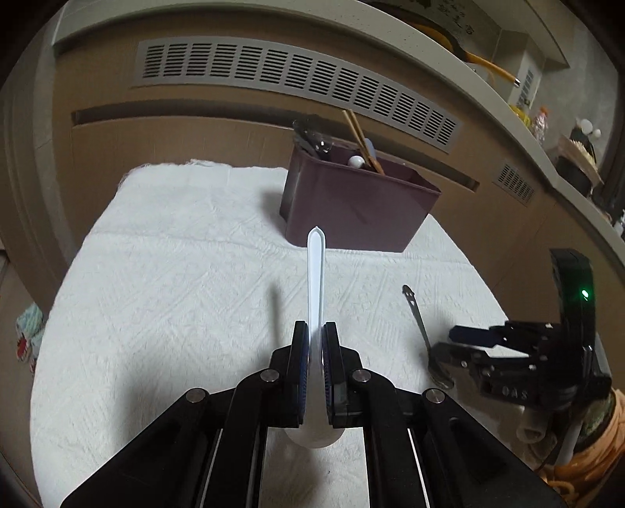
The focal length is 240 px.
Operator: Pick the nearer of the maroon caddy at x=352, y=211 and the white textured cloth at x=176, y=274.
Robot: the white textured cloth
Operator: What depth would a depth sensor at the camera report for the long grey vent grille at x=293, y=74? Measure in centimeters.
Robot: 27.3 cm
Operator: Which is nearer to us in this shot, pixel x=160, y=249 or pixel x=187, y=327?
Robot: pixel x=187, y=327
